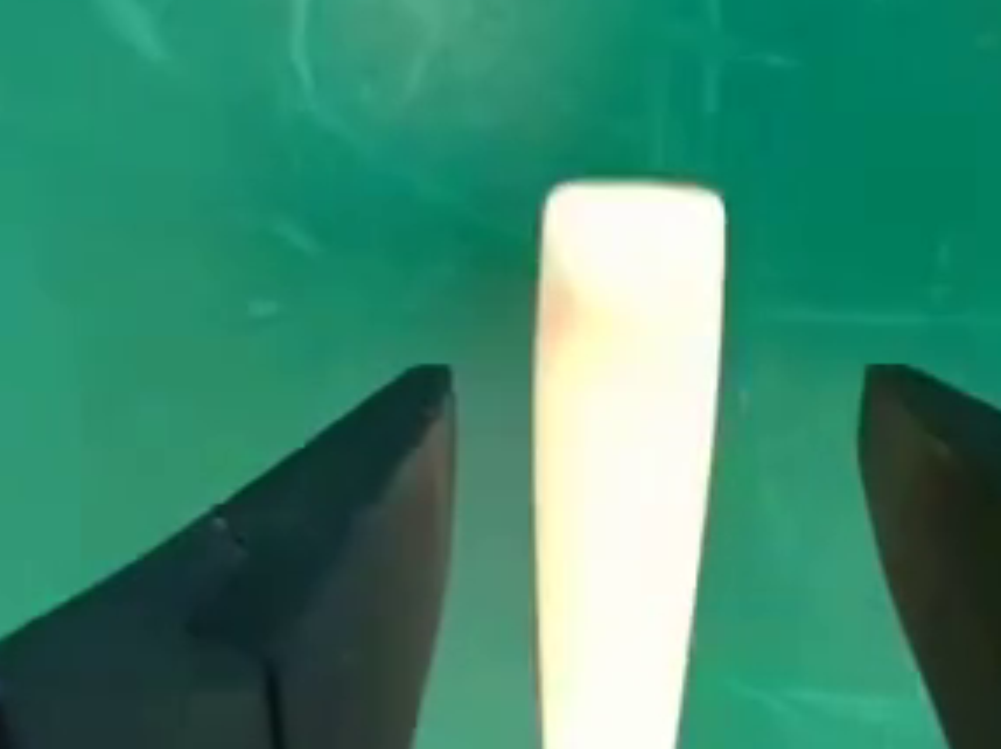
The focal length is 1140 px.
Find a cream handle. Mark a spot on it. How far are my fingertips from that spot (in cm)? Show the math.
Where the fingertips would meet: pixel (684, 433), depth ≈ 10.9 cm
Cream handle: pixel (628, 432), depth ≈ 12.5 cm
Ahead = object depth − fingertip depth = 12.5 − 10.9 = 1.6 cm
Right of the fingertips ≈ -0.5 cm
Down from the fingertips ≈ 0.3 cm
Straight-line distance = √(ahead² + right² + down²) = √(1.6² + (-0.5)² + 0.3²) = 1.7 cm
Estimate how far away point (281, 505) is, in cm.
7.5
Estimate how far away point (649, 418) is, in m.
0.12
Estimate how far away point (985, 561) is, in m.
0.08
